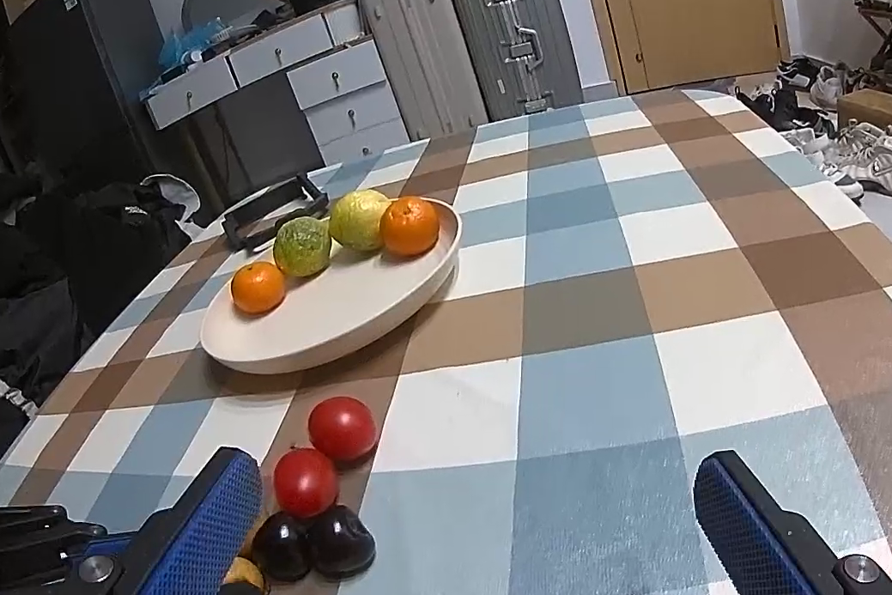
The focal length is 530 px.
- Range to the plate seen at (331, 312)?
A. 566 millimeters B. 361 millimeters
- B
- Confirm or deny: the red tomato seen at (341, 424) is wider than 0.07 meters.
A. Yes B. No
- B
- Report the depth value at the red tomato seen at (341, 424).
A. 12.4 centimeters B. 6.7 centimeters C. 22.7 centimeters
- C
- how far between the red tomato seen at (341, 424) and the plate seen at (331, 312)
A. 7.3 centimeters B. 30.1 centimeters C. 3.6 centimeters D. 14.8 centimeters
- D
